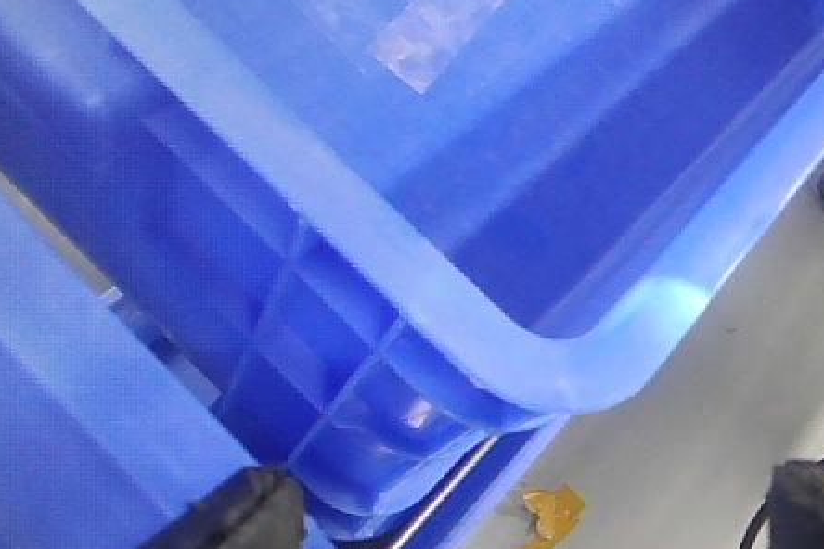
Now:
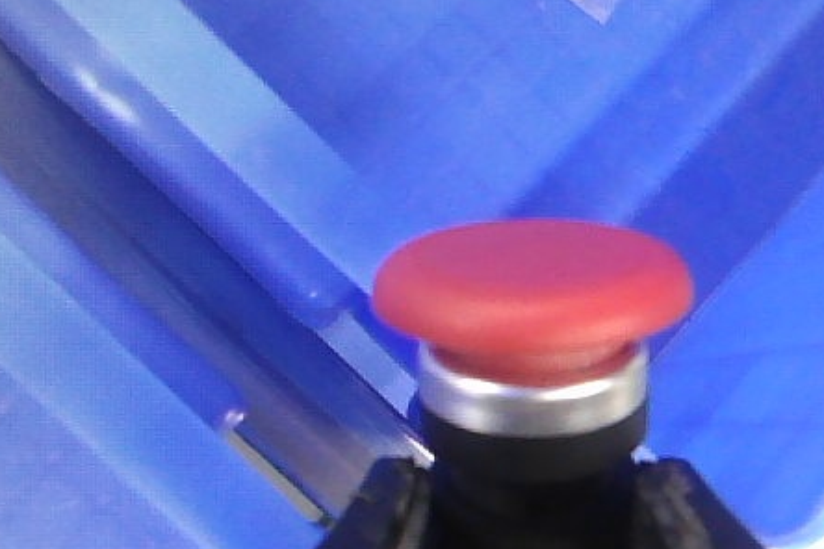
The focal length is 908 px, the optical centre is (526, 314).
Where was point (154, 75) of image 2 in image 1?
out of view
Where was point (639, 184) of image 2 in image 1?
[455, 226]
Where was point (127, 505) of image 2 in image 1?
out of view
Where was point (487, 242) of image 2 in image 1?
out of view
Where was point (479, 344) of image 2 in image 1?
out of view
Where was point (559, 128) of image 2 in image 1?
[378, 172]
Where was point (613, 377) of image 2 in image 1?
moved
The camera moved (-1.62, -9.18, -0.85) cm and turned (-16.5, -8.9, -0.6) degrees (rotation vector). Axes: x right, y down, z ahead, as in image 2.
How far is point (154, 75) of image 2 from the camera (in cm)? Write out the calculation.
In image 1: out of view, so can't triangulate
Estimated depth ≈ 16.1 cm
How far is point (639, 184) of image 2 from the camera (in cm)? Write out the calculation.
In image 1: (455, 226)
Lens distortion: small
Corrected for the turn = (455, 226) rotated by (16.5, 8.9, 0.6) degrees = (600, -54)
Shift in y = -54 − 184 = -238 px
Pixels from centre = -54 − 314 = -368 px
Depth = (focal length × move down − pixels from centre × move ahead) / shift = (908 × (-9.18) − (-368) × (-0.85)) / (-238) = (-8335.44 − 312.8) / (-238) = -8648.24 / (-238) = 36.3 cm
